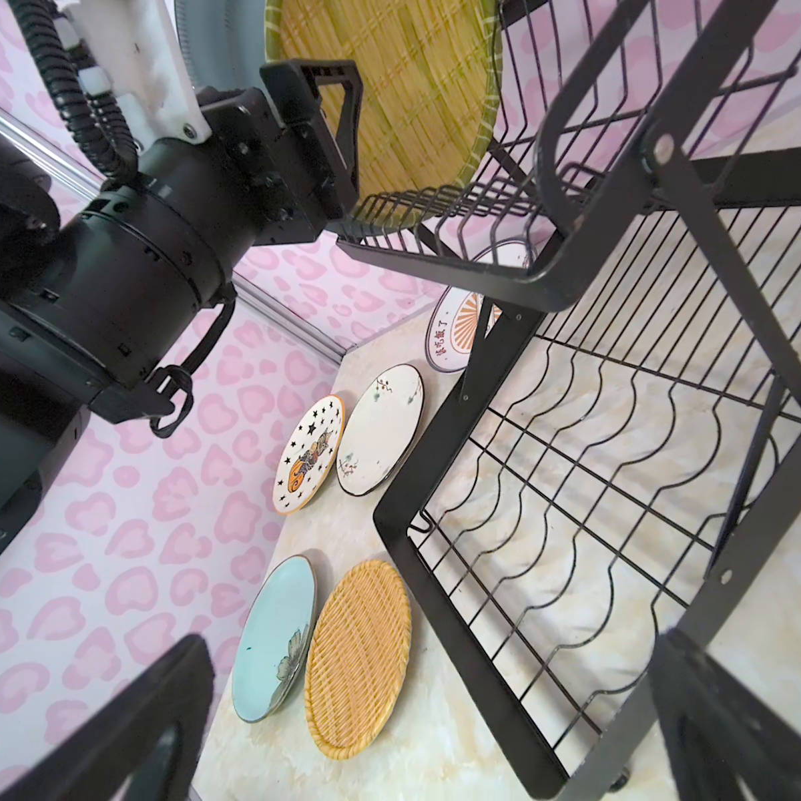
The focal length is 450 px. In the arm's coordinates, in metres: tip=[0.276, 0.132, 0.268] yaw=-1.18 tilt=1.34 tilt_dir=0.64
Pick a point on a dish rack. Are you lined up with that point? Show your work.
Dish rack: pixel (592, 385)
Spot straight below the gripper: (783, 766)
Error right in the picture ≈ -0.022 m
Error up in the picture ≈ 0.257 m
Picture right, in the arm's axes = (cos(yaw), sin(yaw)) = (cos(-1.18), sin(-1.18)) = (0.381, -0.925)
Picture up, in the arm's axes = (-sin(yaw), cos(yaw)) = (0.925, 0.381)
Move = error right × picture right + error up × picture up = -0.022 × (0.381, -0.925) + 0.257 × (0.925, 0.381) = (0.229, 0.118) m
Goal = tip + move = (0.276, 0.132) + (0.229, 0.118) = (0.505, 0.250) m
Length of the move = √(0.229² + 0.118²) = 0.258 m
Lined up (within 0.02 m)? 0.258 ≥ 0.02, so no
